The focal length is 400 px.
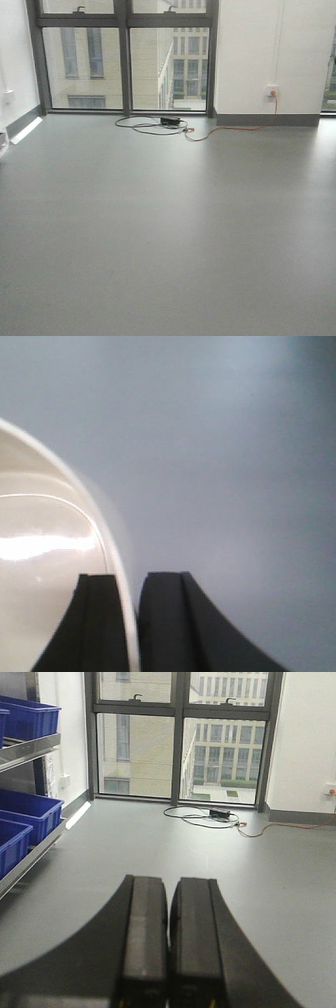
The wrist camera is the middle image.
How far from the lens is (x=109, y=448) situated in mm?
1347

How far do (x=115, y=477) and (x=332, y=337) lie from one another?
1.149m

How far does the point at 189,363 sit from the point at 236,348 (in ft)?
0.719

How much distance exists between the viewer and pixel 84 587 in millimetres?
104

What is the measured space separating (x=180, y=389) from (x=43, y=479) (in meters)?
1.442

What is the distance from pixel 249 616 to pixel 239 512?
311 mm

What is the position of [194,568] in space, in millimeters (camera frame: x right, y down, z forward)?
(72, 176, 1126)

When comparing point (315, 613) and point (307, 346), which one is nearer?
point (315, 613)

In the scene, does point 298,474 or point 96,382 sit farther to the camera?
point 96,382

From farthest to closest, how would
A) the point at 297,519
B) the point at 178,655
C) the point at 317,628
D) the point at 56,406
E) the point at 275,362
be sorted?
the point at 275,362 > the point at 56,406 > the point at 297,519 > the point at 317,628 > the point at 178,655

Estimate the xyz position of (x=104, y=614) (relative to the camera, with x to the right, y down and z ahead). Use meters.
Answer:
(-0.015, 0.025, 0.093)

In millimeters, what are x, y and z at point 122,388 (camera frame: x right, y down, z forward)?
(-172, -437, 1517)

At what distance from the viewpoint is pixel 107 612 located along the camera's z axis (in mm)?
94

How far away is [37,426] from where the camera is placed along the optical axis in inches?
54.37

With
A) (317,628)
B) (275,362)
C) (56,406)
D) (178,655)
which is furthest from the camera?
(275,362)

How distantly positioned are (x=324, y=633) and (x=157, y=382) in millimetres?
1017

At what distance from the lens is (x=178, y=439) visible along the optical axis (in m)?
1.387

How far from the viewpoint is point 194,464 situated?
4.368 ft

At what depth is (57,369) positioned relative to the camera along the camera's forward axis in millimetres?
1560

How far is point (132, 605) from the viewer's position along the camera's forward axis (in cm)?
9.9

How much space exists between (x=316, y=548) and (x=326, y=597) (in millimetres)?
140

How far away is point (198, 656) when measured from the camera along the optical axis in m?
0.082

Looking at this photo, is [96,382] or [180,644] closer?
[180,644]
